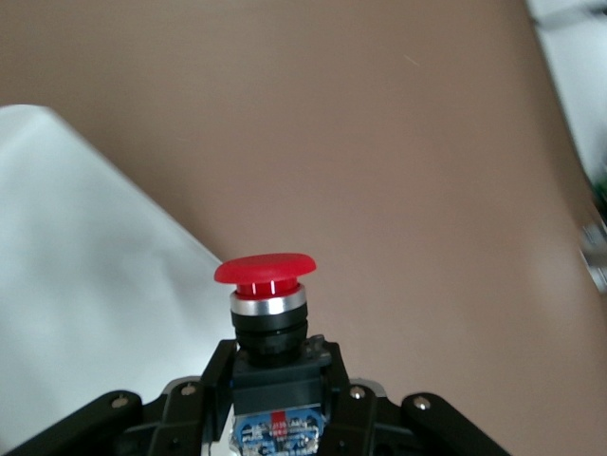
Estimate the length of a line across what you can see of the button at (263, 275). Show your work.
Actual size: about 3.8 cm
Endpoints: (219, 282), (315, 269)
Size in the image = sqrt((315 - 219)^2 + (282 - 269)^2) = 97 px
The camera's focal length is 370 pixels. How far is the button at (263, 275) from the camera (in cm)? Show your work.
Distance from the camera = focal length * actual size / size in the image = 370 * 3.8 / 97 = 14.5 cm
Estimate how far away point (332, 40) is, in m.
0.457
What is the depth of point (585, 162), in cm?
50.2
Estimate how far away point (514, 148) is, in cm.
48.6
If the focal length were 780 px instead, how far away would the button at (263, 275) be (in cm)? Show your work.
Distance from the camera = focal length * actual size / size in the image = 780 * 3.8 / 97 = 30.6 cm
